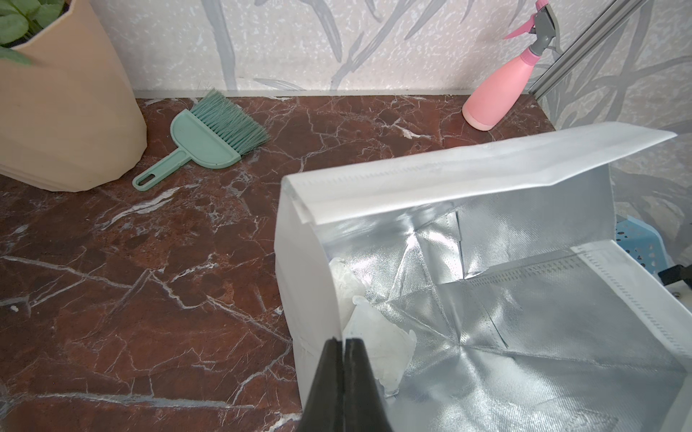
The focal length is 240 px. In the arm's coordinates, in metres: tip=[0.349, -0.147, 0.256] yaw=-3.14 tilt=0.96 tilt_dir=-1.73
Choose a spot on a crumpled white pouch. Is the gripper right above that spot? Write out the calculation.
Crumpled white pouch: pixel (378, 348)
Where the gripper would land: (301, 347)
Error right in the picture ≈ 0.094 m
Error up in the picture ≈ -0.001 m
Picture right, in the arm's axes = (cos(yaw), sin(yaw)) = (cos(-3.14), sin(-3.14)) = (-1.000, -0.002)
Picture up, in the arm's axes = (-sin(yaw), cos(yaw)) = (0.002, -1.000)
Move = error right × picture right + error up × picture up = 0.094 × (-1.000, -0.002) + (-0.001) × (0.002, -1.000) = (-0.094, 0.001) m
New position = tip + move = (0.349, -0.147) + (-0.094, 0.001) = (0.255, -0.146) m
Distance to move = √((-0.094)² + 0.001²) = 0.094 m
Lined up (within 0.02 m)? 0.094 ≥ 0.02, so no
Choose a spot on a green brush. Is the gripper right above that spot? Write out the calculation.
Green brush: pixel (209, 139)
Where the gripper would land: (301, 347)
Error right in the picture ≈ -0.169 m
Error up in the picture ≈ 0.277 m
Picture right, in the arm's axes = (cos(yaw), sin(yaw)) = (cos(-3.14), sin(-3.14)) = (-1.000, -0.002)
Picture up, in the arm's axes = (-sin(yaw), cos(yaw)) = (0.002, -1.000)
Move = error right × picture right + error up × picture up = -0.169 × (-1.000, -0.002) + 0.277 × (0.002, -1.000) = (0.170, -0.277) m
New position = tip + move = (0.349, -0.147) + (0.170, -0.277) = (0.519, -0.424) m
Distance to move = √(0.170² + (-0.277)²) = 0.325 m
Lined up (within 0.02 m)? 0.325 ≥ 0.02, so no
